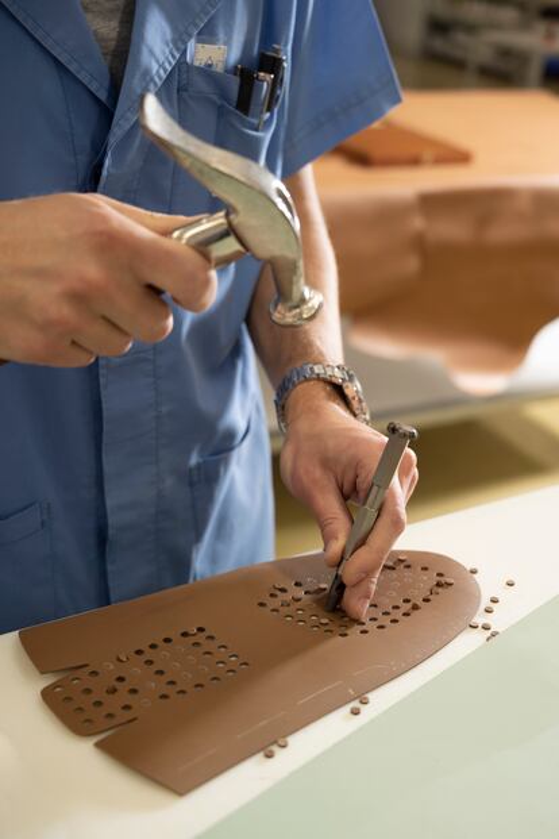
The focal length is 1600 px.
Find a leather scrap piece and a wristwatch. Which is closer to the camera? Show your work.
Leather scrap piece: at (239, 661), depth ≈ 107.3 cm
Wristwatch: at (326, 376), depth ≈ 123.0 cm
Depths: 107.3 < 123.0
Answer: leather scrap piece
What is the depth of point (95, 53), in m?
1.10
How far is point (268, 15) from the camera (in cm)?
121.2
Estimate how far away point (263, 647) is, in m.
1.09
